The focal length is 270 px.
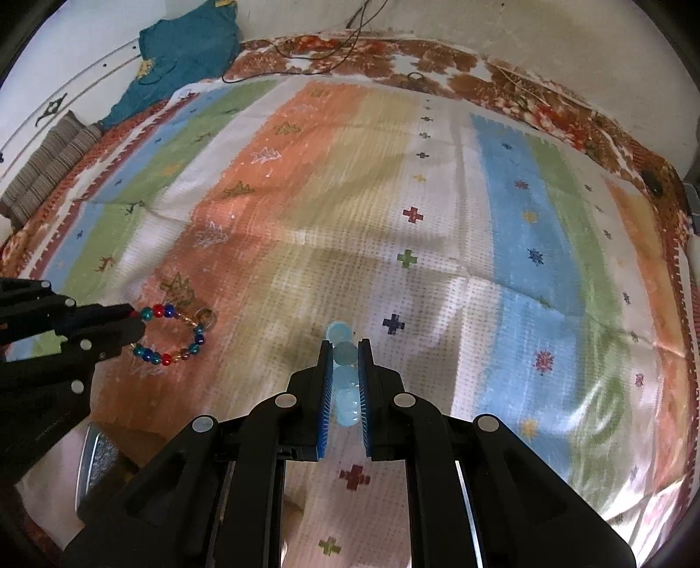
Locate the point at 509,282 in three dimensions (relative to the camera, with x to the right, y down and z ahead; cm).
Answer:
(14.5, -0.3, 21.4)

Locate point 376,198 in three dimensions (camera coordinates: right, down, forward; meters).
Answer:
(0.027, -0.087, 0.255)

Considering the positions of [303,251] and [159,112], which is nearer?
[303,251]

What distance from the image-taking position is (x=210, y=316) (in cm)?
19.9

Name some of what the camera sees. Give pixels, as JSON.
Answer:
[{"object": "pale blue bead bracelet", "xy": [345, 378]}]

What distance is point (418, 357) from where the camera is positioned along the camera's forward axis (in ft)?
0.601

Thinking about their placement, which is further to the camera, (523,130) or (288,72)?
(288,72)

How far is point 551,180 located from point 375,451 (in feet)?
1.450

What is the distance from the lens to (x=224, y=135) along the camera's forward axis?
0.323 meters

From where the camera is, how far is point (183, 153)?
310mm

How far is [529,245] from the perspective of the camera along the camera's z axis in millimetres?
237

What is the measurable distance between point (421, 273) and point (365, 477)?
15.9 centimetres

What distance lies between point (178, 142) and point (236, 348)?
374mm

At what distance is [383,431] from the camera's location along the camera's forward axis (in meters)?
0.069

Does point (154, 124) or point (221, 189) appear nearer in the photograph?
point (221, 189)

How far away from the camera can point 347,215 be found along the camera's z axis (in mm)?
243

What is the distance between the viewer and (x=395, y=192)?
260mm

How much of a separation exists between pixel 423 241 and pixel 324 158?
6.24 inches
